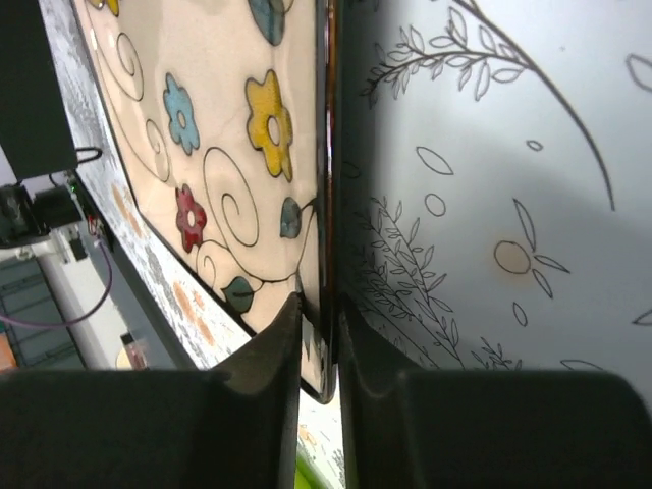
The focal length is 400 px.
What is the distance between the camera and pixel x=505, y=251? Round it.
9 cm
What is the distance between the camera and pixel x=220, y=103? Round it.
15 cm
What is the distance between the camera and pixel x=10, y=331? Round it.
237 cm
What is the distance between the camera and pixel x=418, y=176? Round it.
10 cm
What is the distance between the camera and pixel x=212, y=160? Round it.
17 cm
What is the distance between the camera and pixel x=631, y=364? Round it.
8 cm
